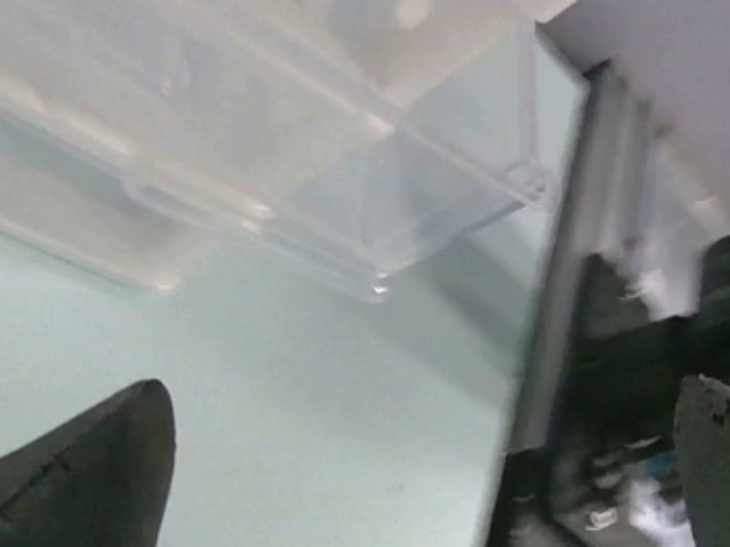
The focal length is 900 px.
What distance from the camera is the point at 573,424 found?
0.485m

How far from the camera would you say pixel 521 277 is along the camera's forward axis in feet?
1.702

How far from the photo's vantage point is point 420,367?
0.438 m

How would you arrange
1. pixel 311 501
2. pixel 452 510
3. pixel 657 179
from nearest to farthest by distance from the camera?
1. pixel 311 501
2. pixel 452 510
3. pixel 657 179

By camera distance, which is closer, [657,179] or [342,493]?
[342,493]

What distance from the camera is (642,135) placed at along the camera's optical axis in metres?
0.689

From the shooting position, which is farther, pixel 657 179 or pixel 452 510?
pixel 657 179

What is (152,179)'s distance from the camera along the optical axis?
0.962 ft

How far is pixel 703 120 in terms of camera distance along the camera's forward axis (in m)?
0.744

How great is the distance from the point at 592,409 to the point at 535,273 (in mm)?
87

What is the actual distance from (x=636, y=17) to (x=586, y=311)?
0.966 ft

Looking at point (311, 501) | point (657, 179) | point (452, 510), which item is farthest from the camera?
point (657, 179)

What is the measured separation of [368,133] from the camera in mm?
271

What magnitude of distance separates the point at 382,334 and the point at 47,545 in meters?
0.330

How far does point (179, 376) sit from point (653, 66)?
52.9 cm

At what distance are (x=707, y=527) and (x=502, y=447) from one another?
1.083ft

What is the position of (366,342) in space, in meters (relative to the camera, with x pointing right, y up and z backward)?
(0.001, -0.032, -0.421)

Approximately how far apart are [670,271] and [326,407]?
348 millimetres

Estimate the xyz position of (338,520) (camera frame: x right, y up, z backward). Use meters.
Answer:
(-0.010, -0.102, -0.372)

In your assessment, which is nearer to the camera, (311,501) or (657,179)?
(311,501)

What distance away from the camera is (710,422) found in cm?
12.6

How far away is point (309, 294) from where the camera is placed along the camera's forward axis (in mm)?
410

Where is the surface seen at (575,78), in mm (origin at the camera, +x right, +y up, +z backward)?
(170, 156, -713)
